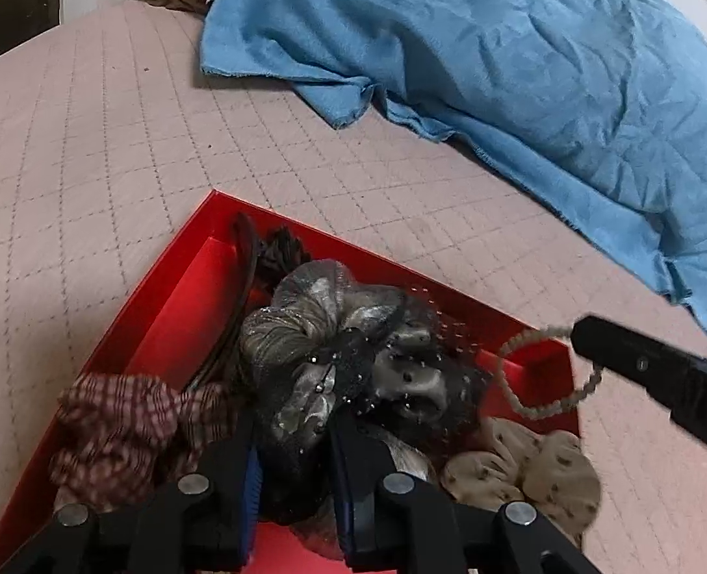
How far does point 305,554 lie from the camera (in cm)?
13.2

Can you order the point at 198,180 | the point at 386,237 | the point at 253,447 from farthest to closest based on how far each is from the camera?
the point at 386,237 → the point at 198,180 → the point at 253,447

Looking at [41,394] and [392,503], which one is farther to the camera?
[41,394]

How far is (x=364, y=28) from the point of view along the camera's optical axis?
377 mm

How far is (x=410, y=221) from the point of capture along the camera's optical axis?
1.006ft

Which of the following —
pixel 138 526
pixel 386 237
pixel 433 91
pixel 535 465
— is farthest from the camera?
pixel 433 91

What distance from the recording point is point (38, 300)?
15.9 cm

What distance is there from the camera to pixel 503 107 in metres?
0.402

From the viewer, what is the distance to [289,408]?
9.9 centimetres

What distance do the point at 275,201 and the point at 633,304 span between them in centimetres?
40.2

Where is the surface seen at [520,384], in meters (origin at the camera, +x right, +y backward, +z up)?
(0.110, -0.239, -0.061)

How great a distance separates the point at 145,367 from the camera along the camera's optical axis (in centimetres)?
15.7

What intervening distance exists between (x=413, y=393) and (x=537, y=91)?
16.21 inches

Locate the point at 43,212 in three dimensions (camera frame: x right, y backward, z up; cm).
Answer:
(-19.2, -19.2, 5.1)

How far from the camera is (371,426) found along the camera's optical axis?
0.379 ft

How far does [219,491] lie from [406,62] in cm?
44.7

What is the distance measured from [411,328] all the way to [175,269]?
0.116m

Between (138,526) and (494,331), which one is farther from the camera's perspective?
(494,331)

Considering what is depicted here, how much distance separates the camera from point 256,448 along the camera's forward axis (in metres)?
0.093

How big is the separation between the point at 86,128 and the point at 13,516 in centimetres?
29.2

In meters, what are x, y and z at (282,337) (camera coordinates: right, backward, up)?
(-0.021, -0.118, -0.015)

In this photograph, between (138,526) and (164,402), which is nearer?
(138,526)

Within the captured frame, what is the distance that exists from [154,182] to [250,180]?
0.223 ft
